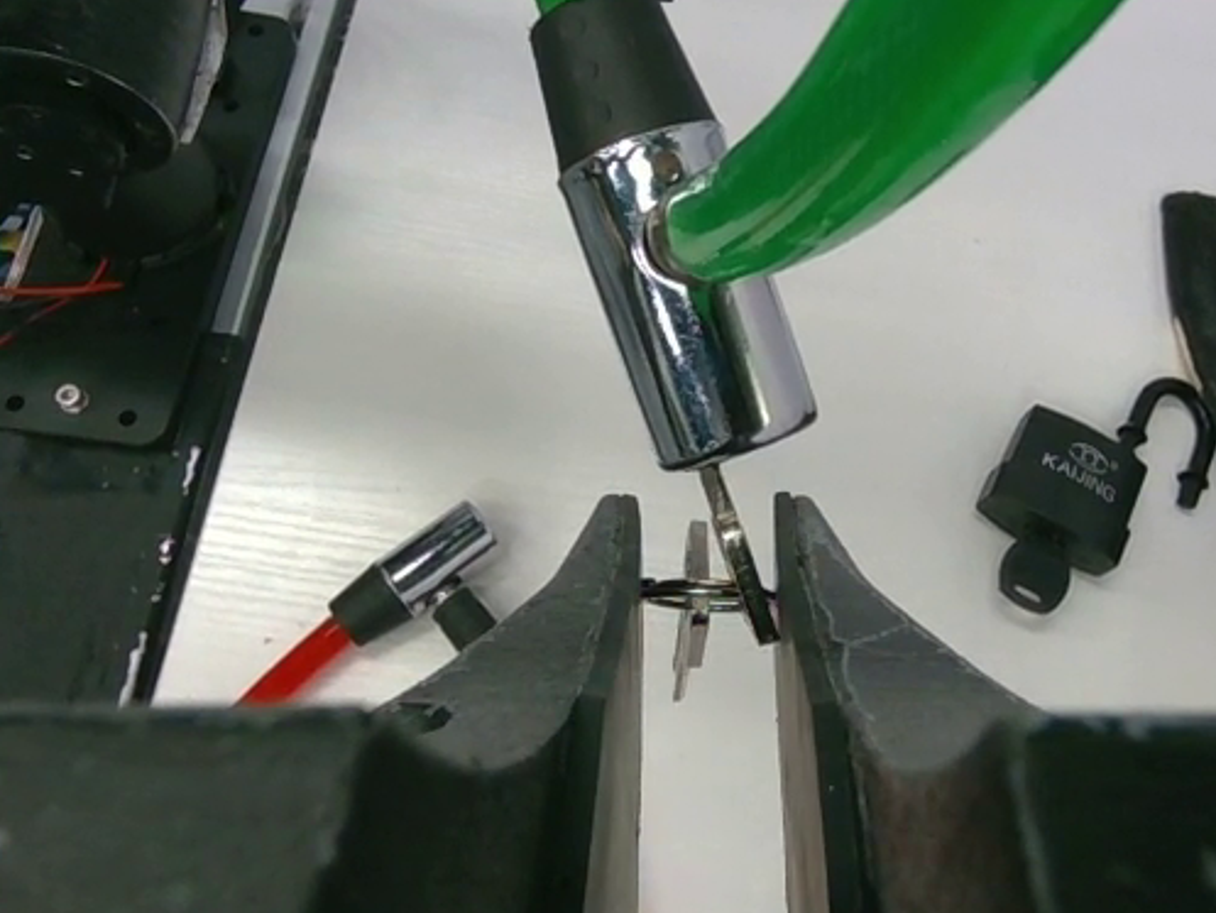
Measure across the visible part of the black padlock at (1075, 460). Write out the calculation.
Actual size: about 6.0 cm
Edge pixels: (1033, 407), (1130, 530)
Size in the image = sqrt((1130 - 1033)^2 + (530 - 407)^2) = 157 px
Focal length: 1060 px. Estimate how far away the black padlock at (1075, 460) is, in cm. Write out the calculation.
Distance from the camera = focal length * actual size / size in the image = 1060 * 6.0 / 157 = 40.5 cm
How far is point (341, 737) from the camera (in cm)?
3.4
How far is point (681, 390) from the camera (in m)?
0.12
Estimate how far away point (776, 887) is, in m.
0.37
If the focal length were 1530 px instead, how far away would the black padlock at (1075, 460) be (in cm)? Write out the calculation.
Distance from the camera = focal length * actual size / size in the image = 1530 * 6.0 / 157 = 58.5 cm
